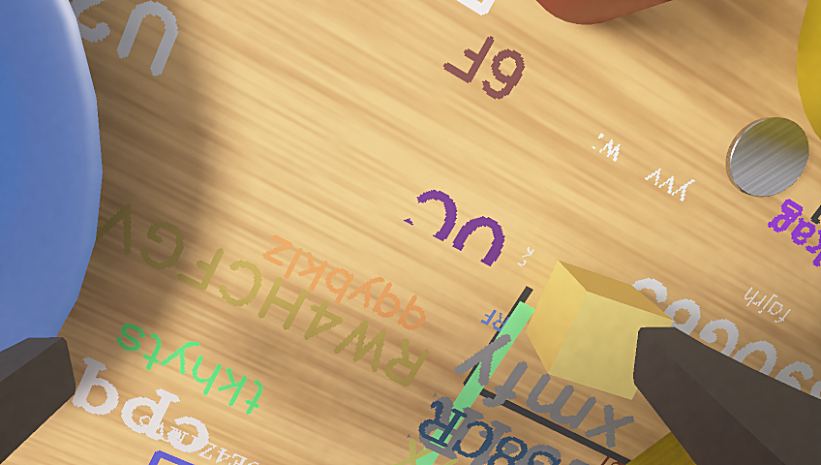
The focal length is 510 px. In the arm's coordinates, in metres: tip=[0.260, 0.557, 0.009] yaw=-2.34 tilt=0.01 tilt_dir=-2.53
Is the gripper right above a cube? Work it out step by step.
Cube: pixel (592, 328)
Spot straight below the gripper: (364, 297)
Gap right in the image ~ 0.050 m
Gap up in the image ~ 0.001 m
Image right, in the arm's axes = (cos(yaw), sin(yaw)) = (cos(-2.34), sin(-2.34)) = (-0.696, -0.718)
Image up, in the arm's axes = (-sin(yaw), cos(yaw)) = (0.718, -0.696)
Move = gap right * image right + gap up * image up = 0.050 * (-0.696, -0.718) + 0.001 * (0.718, -0.696) = (-0.034, -0.037) m
Goal = tip + move = (0.260, 0.557) + (-0.034, -0.037) = (0.226, 0.520) m
Distance to move = sqrt((-0.034)**2 + (-0.037)**2) = 0.050 m
Lined up (within 0.02 m)? 0.050 >= 0.02, so no
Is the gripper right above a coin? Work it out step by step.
Coin: pixel (767, 156)
Spot straight below the gripper: (364, 297)
Gap right in the image ~ 0.095 m
Gap up in the image ~ 0.035 m
Image right, in the arm's axes = (cos(yaw), sin(yaw)) = (cos(-2.34), sin(-2.34)) = (-0.696, -0.718)
Image up, in the arm's axes = (-sin(yaw), cos(yaw)) = (0.718, -0.696)
Move = gap right * image right + gap up * image up = 0.095 * (-0.696, -0.718) + 0.035 * (0.718, -0.696) = (-0.041, -0.093) m
Goal = tip + move = (0.260, 0.557) + (-0.041, -0.093) = (0.219, 0.464) m
Distance to move = sqrt((-0.041)**2 + (-0.093)**2) = 0.102 m
Lined up (within 0.02 m)? 0.102 >= 0.02, so no
